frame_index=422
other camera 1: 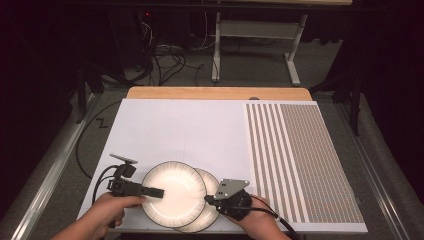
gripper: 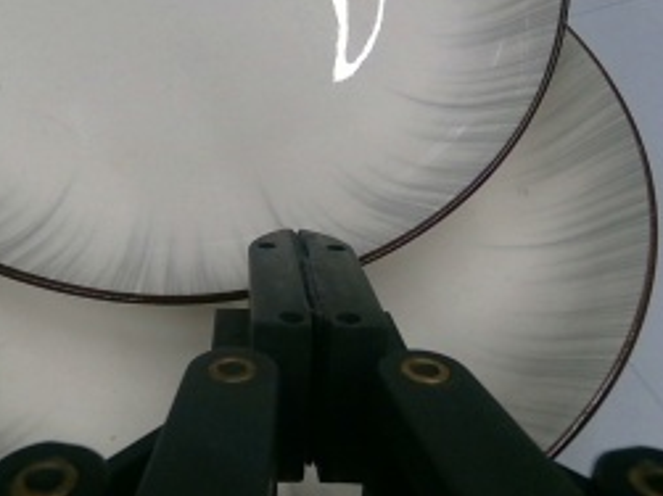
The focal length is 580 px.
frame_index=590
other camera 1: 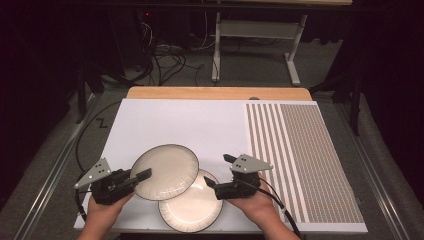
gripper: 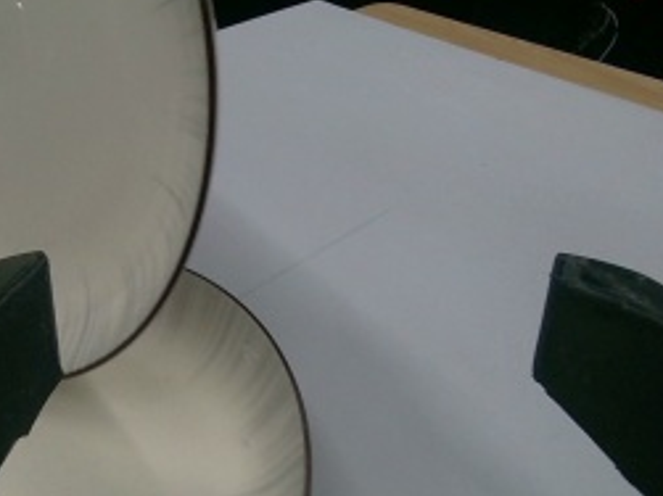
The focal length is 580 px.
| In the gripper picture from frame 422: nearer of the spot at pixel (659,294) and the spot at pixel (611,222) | spot at pixel (611,222) |
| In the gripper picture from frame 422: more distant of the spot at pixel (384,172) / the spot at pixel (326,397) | spot at pixel (384,172) |
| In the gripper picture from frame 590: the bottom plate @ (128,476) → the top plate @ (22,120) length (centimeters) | 11.9 |
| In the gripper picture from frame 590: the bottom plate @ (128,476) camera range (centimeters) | 17.6 |
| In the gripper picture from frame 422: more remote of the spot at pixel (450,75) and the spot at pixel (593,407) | spot at pixel (450,75) |
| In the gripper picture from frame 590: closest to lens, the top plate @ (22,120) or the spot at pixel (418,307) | top plate @ (22,120) |
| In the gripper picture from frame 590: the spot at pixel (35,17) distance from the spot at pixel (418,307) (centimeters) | 18.2 |
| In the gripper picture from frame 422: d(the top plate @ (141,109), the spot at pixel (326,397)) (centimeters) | 11.6 |
